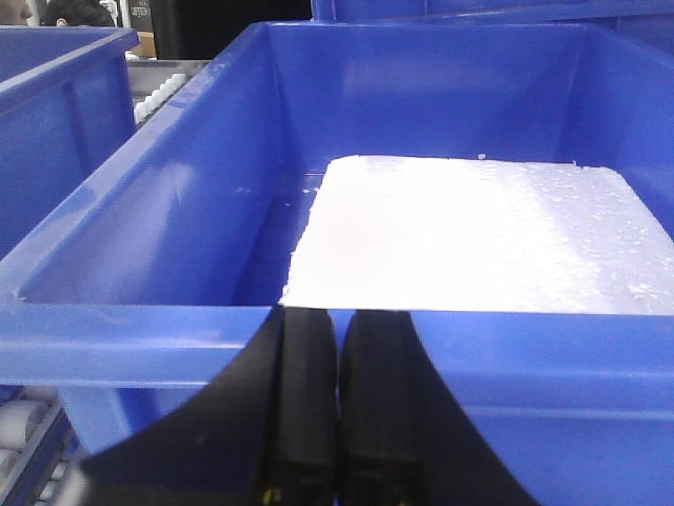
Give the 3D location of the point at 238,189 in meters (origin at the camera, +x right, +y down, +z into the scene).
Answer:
(-0.069, -0.032, 0.413)

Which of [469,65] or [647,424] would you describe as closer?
[647,424]

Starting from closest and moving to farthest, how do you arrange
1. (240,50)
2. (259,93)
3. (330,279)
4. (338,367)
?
(338,367)
(330,279)
(240,50)
(259,93)

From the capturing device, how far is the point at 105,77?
51.5 centimetres

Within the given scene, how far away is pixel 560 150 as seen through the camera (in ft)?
1.862

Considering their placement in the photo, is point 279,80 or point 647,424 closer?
point 647,424

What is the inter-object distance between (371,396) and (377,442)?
10 mm

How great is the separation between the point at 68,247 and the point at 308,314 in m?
0.109

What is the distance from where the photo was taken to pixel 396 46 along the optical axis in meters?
0.535

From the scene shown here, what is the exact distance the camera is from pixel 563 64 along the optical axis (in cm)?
53.1

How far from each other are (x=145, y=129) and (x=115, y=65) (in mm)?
306

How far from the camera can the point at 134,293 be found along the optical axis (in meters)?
0.224

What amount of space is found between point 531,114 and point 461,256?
30.0 cm

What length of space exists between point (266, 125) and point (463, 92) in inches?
8.31

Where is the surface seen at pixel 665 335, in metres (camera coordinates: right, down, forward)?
(0.086, 0.027, 0.133)

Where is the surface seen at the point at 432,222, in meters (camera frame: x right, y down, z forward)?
(0.076, -0.005, 0.366)

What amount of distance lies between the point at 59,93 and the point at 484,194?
0.354 metres

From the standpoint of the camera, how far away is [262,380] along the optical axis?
0.290 ft

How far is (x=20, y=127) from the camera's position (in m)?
0.380

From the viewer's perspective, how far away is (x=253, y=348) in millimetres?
100

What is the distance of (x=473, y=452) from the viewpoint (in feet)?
0.246

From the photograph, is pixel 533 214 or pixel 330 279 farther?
pixel 533 214

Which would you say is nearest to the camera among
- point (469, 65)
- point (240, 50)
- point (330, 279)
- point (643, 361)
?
point (643, 361)
